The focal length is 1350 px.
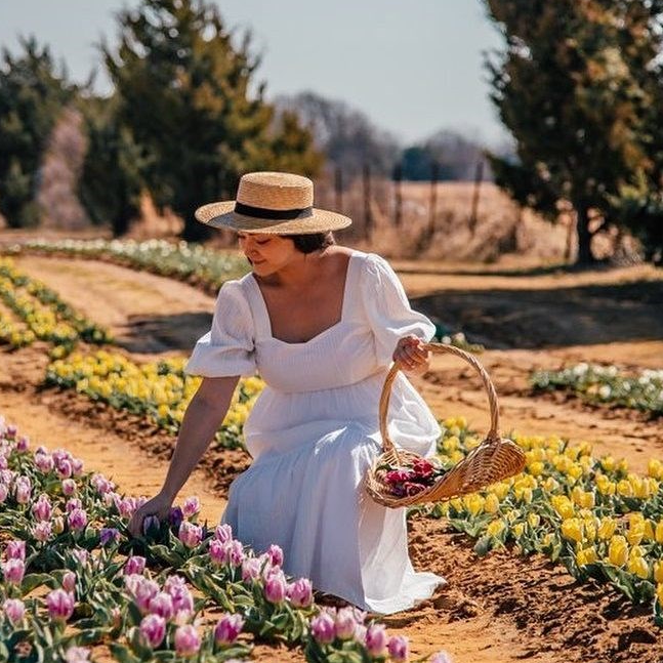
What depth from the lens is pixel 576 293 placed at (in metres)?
18.9

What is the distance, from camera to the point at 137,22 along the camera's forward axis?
2870 centimetres

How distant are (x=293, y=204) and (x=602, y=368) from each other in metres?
7.21

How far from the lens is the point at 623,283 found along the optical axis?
66.1 feet

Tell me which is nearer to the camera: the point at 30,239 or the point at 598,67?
the point at 598,67

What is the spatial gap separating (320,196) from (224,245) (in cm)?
596

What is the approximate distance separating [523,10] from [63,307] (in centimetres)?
1137

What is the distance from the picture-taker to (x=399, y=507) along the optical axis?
5.09 metres

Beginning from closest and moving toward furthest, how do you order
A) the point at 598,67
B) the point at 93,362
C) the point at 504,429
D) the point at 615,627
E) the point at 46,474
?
1. the point at 615,627
2. the point at 46,474
3. the point at 504,429
4. the point at 93,362
5. the point at 598,67

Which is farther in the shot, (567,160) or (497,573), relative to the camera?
(567,160)

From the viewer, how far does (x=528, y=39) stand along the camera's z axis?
22893 millimetres

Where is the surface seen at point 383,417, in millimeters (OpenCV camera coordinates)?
(208, 343, 5396)

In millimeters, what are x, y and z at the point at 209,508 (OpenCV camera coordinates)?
(-647, 940, 7148)

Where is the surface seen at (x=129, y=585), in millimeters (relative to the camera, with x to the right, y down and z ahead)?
(-642, 808, 4271)

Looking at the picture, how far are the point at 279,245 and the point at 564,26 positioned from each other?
1832cm

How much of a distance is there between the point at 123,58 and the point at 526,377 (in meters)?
18.8

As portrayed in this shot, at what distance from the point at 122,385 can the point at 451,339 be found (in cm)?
430

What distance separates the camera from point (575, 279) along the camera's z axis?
21.7 meters

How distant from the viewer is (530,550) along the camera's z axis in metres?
5.95

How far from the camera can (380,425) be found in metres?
5.42

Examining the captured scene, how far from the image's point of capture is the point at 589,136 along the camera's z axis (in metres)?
22.6

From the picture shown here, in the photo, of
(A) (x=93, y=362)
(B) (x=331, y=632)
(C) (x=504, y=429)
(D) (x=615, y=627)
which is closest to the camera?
(B) (x=331, y=632)

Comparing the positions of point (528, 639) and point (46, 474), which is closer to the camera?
point (528, 639)
